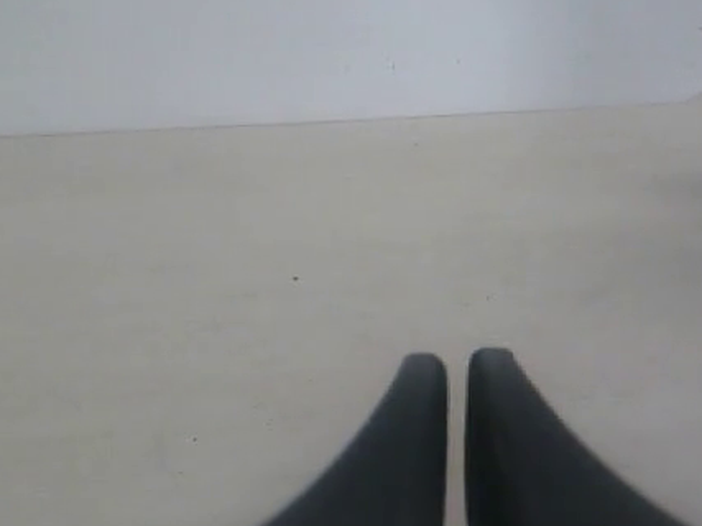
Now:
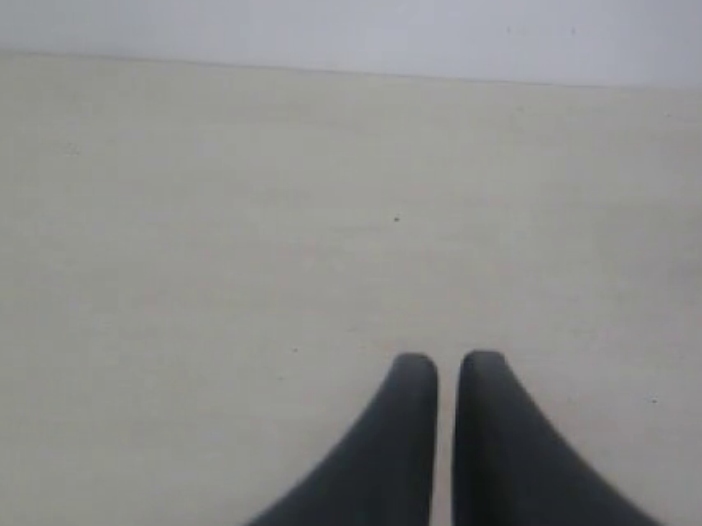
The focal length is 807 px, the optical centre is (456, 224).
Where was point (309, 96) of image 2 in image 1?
[194, 151]
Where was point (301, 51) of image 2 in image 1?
[181, 106]
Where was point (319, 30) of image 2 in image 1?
[198, 82]
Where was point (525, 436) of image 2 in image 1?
on the gripper
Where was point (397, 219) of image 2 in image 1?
[298, 273]
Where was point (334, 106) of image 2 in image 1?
[222, 159]
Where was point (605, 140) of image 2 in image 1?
[502, 166]
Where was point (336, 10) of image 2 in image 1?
[213, 61]
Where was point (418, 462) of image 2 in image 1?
on the gripper
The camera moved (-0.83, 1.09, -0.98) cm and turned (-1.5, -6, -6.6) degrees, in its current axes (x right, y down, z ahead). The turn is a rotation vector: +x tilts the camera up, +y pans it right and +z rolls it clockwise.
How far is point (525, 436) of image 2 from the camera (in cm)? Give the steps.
In image 1: it moves with the camera, so can't triangulate
Depth ≈ 8.9 cm
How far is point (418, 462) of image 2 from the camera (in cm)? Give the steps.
In image 1: it moves with the camera, so can't triangulate
Depth ≈ 8.5 cm
